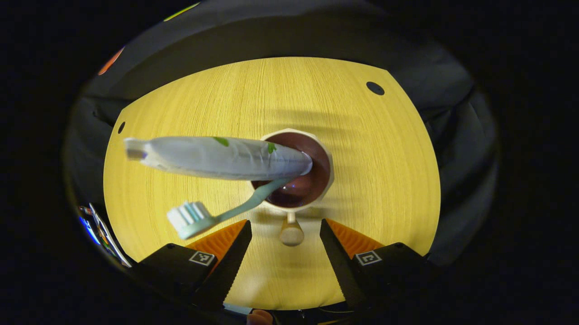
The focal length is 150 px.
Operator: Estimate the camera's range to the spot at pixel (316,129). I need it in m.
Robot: 0.256 m.
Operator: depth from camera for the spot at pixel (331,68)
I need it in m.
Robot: 0.282 m.
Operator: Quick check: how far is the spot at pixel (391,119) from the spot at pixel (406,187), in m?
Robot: 0.183 m.
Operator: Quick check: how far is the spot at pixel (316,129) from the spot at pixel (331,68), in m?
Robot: 0.219 m.
